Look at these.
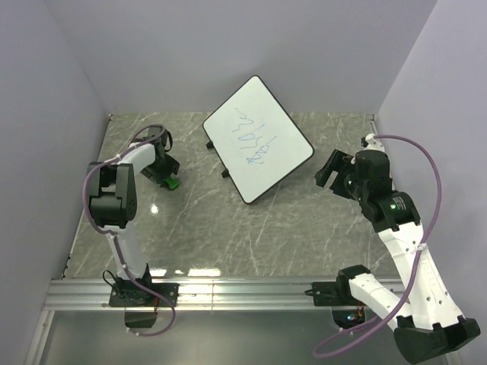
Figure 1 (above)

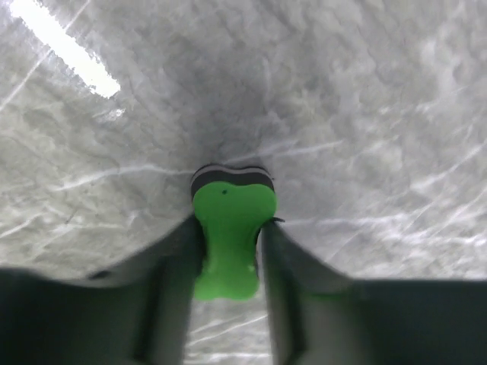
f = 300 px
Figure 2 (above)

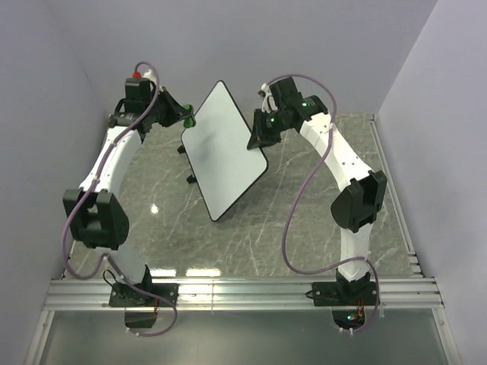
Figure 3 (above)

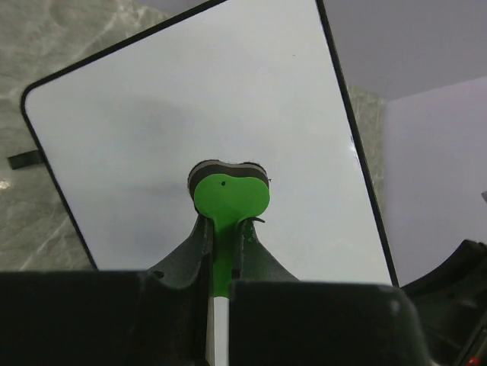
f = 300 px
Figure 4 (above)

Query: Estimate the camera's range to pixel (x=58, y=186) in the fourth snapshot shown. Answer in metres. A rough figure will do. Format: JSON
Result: {"result_m": 0.31}
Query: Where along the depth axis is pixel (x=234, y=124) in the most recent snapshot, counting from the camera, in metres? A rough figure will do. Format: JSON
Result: {"result_m": 0.27}
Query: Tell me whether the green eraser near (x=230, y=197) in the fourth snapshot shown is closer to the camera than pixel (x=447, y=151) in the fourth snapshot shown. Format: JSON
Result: {"result": true}
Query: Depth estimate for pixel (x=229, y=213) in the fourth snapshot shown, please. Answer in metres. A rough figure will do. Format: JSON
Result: {"result_m": 0.13}
